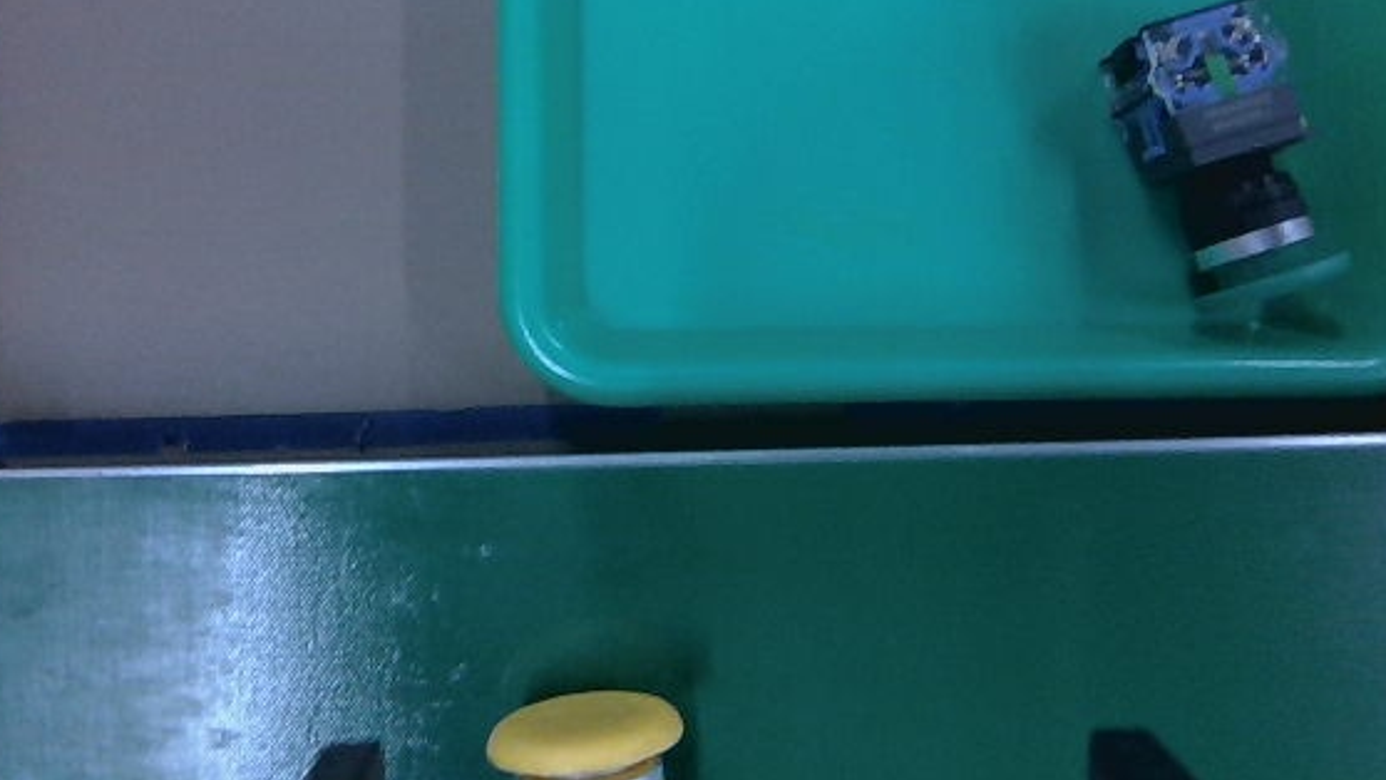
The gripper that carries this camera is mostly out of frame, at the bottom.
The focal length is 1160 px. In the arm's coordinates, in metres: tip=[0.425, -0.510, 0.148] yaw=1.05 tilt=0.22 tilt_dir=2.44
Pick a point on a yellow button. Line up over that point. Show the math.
Yellow button: pixel (579, 736)
Going straight down, the gripper lands at: (686, 659)
Offset right in the image ≈ -0.023 m
Offset up in the image ≈ -0.011 m
Image right, in the arm's axes = (cos(yaw), sin(yaw)) = (cos(1.05), sin(1.05)) = (0.498, 0.867)
Image up, in the arm's axes = (-sin(yaw), cos(yaw)) = (-0.867, 0.498)
Move = offset right · image right + offset up · image up = -0.023 · (0.498, 0.867) + (-0.011) · (-0.867, 0.498) = (-0.002, -0.025) m
New position = tip + move = (0.425, -0.510) + (-0.002, -0.025) = (0.423, -0.535) m
Distance to move = √((-0.002)² + (-0.025)²) = 0.025 m
Already lined up (within 0.02 m)? 0.025 ≥ 0.02, so no
